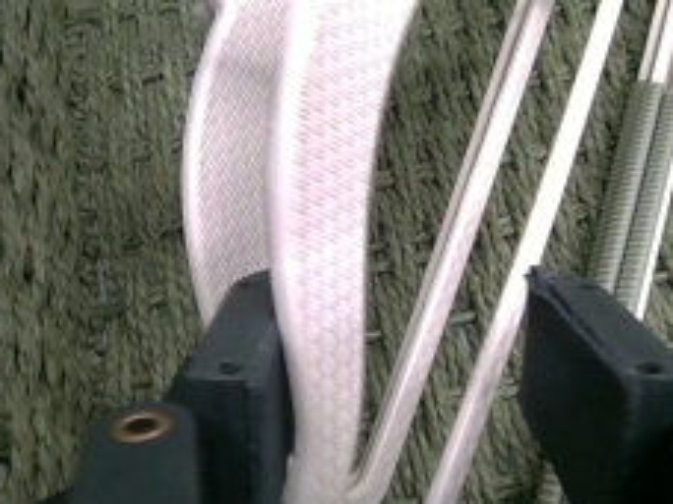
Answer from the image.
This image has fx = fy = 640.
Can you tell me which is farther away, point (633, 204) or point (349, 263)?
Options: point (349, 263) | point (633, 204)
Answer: point (633, 204)
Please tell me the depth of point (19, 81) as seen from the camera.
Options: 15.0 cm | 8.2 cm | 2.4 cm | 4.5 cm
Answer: 15.0 cm
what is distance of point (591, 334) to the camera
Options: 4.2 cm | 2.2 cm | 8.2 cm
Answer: 8.2 cm
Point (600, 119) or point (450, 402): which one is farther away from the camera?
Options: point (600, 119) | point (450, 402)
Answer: point (600, 119)
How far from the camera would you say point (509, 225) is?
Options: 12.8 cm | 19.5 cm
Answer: 19.5 cm
